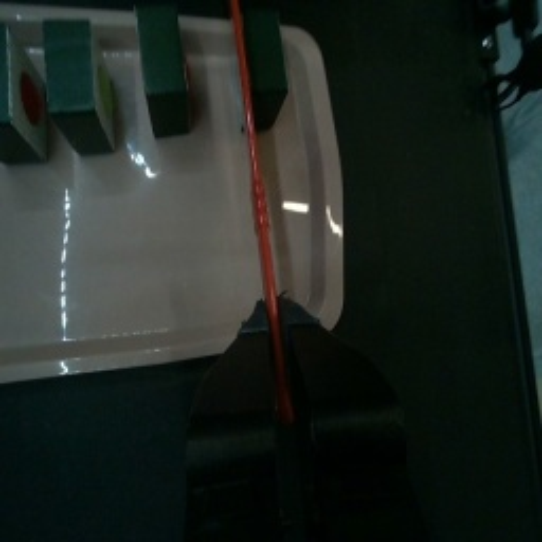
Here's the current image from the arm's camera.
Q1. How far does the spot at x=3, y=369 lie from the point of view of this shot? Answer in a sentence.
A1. In this image, the depth of the spot at x=3, y=369 is roughly 14.6 centimetres.

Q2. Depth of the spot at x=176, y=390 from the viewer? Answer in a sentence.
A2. The range from the camera to the spot at x=176, y=390 is 16.8 centimetres.

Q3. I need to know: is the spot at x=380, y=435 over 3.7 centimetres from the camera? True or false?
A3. True.

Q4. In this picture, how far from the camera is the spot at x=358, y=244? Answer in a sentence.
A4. The depth of the spot at x=358, y=244 is 19.2 centimetres.

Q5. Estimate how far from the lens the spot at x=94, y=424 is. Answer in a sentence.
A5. Measured from the camera, the spot at x=94, y=424 is 16.0 centimetres away.

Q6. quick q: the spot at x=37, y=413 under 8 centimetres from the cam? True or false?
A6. False.

